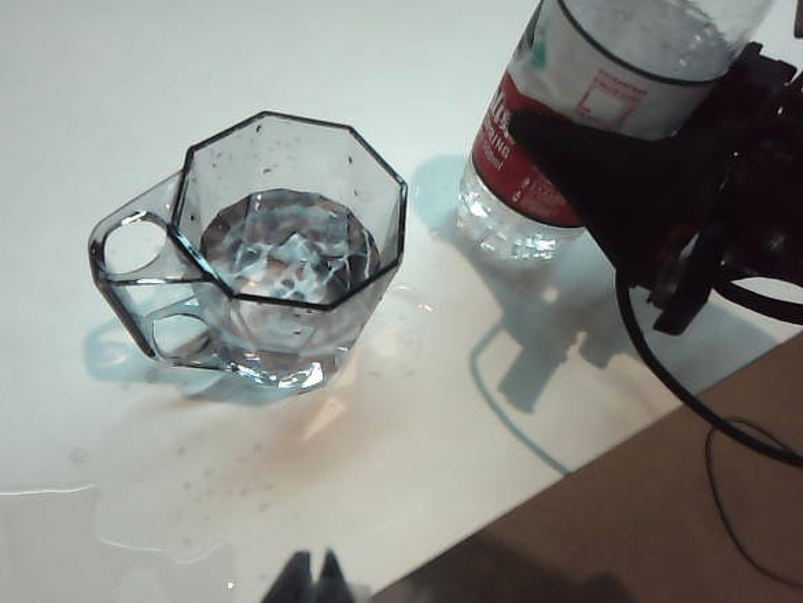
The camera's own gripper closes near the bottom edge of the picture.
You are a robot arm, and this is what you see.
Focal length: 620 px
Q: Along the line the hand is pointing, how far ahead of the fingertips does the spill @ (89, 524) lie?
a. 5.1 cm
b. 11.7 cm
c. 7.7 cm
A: b
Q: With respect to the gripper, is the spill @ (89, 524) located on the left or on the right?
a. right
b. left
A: b
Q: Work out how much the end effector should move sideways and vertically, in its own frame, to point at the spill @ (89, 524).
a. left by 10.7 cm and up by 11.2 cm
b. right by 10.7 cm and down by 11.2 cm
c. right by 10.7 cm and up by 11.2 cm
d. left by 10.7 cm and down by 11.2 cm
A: d
